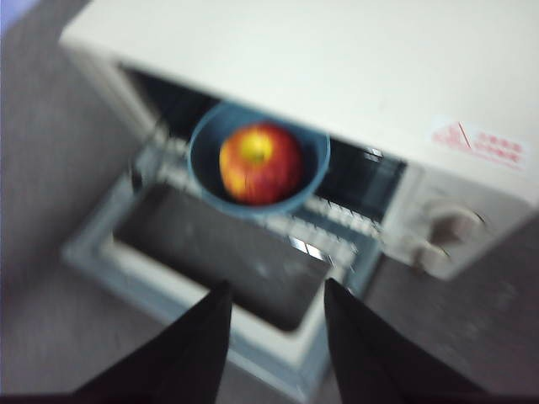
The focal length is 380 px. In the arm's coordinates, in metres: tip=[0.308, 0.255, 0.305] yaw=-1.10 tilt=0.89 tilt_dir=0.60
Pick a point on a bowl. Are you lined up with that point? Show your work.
Bowl: pixel (204, 161)
Where the gripper would land if lowered vertically: (319, 372)
Error right in the image ≈ -0.087 m
Error up in the image ≈ 0.156 m
Image right, in the arm's axes = (cos(yaw), sin(yaw)) = (cos(-1.10), sin(-1.10)) = (0.454, -0.891)
Image up, in the arm's axes = (-sin(yaw), cos(yaw)) = (0.891, 0.454)
Move = error right × image right + error up × image up = -0.087 × (0.454, -0.891) + 0.156 × (0.891, 0.454) = (0.099, 0.148) m
Target = tip + move = (0.308, 0.255) + (0.099, 0.148) = (0.407, 0.403) m
Length of the move = √(0.099² + 0.148²) = 0.178 m
Lined up (within 0.02 m)? 0.178 ≥ 0.02, so no
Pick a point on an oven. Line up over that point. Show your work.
Oven: pixel (337, 68)
Where the gripper would land if lowered vertically: (319, 372)
Error right in the image ≈ 0.029 m
Error up in the image ≈ 0.165 m
Image right, in the arm's axes = (cos(yaw), sin(yaw)) = (cos(-1.10), sin(-1.10)) = (0.454, -0.891)
Image up, in the arm's axes = (-sin(yaw), cos(yaw)) = (0.891, 0.454)
Move = error right × image right + error up × image up = 0.029 × (0.454, -0.891) + 0.165 × (0.891, 0.454) = (0.160, 0.049) m
Target = tip + move = (0.308, 0.255) + (0.160, 0.049) = (0.468, 0.304) m
Length of the move = √(0.160² + 0.049²) = 0.167 m
Lined up before moving (within 0.02 m)? 0.167 ≥ 0.02, so no
